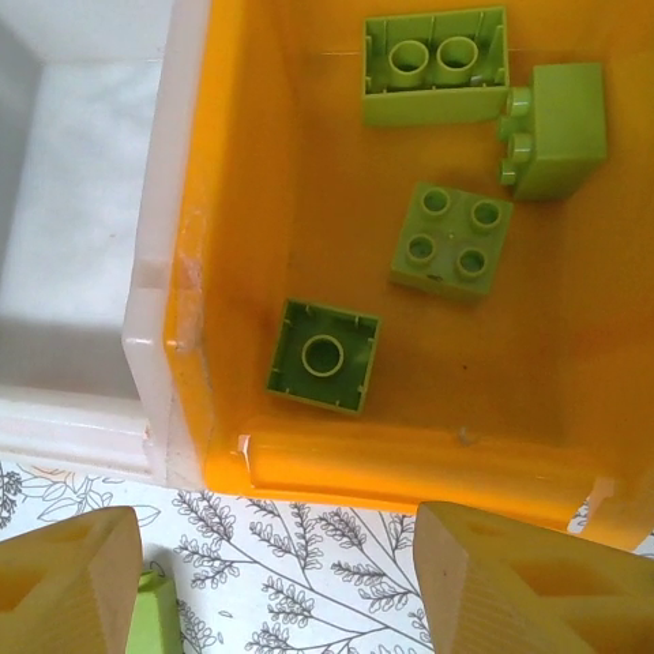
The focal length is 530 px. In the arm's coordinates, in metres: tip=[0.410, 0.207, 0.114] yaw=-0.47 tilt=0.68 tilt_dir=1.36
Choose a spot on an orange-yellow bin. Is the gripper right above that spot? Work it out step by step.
Orange-yellow bin: at (226, 205)
Where the gripper would land: (319, 496)
Offset right in the image ≈ -0.016 m
Offset up in the image ≈ 0.074 m
Image right, in the arm's axes = (cos(yaw), sin(yaw)) = (cos(-0.47), sin(-0.47)) = (0.892, -0.453)
Image up, in the arm's axes = (-sin(yaw), cos(yaw)) = (0.453, 0.892)
Move = offset right × image right + offset up × image up = -0.016 × (0.892, -0.453) + 0.074 × (0.453, 0.892) = (0.019, 0.073) m
Target = tip + move = (0.410, 0.207) + (0.019, 0.073) = (0.429, 0.280) m
Distance to move = √(0.019² + 0.073²) = 0.075 m
Lined up (within 0.02 m)? 0.075 ≥ 0.02, so no
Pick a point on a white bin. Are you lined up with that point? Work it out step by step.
White bin: at (36, 205)
Where the gripper would land: (319, 496)
Offset right in the image ≈ -0.122 m
Offset up in the image ≈ 0.116 m
Image right, in the arm's axes = (cos(yaw), sin(yaw)) = (cos(-0.47), sin(-0.47)) = (0.892, -0.453)
Image up, in the arm's axes = (-sin(yaw), cos(yaw)) = (0.453, 0.892)
Move = offset right × image right + offset up × image up = -0.122 × (0.892, -0.453) + 0.116 × (0.453, 0.892) = (-0.056, 0.159) m
Target = tip + move = (0.410, 0.207) + (-0.056, 0.159) = (0.354, 0.366) m
Distance to move = √((-0.056)² + 0.159²) = 0.169 m
Lined up (within 0.02 m)? 0.169 ≥ 0.02, so no
